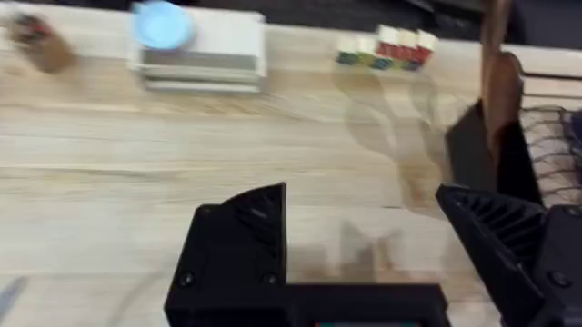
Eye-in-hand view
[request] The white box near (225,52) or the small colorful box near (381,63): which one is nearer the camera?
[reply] The white box
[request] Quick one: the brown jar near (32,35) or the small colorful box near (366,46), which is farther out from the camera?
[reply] The small colorful box
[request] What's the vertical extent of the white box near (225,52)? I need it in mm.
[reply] 57mm
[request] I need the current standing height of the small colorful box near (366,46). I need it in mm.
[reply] 33mm
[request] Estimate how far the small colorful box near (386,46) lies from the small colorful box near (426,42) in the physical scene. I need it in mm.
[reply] 66mm
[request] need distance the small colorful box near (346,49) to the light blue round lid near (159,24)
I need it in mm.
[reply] 286mm
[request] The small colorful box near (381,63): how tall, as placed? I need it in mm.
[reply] 23mm
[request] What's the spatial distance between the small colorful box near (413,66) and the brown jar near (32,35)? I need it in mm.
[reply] 570mm
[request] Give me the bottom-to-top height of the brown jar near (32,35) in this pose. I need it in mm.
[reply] 76mm
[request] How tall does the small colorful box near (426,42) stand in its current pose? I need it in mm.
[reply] 60mm
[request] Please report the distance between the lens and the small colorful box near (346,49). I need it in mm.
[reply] 541mm
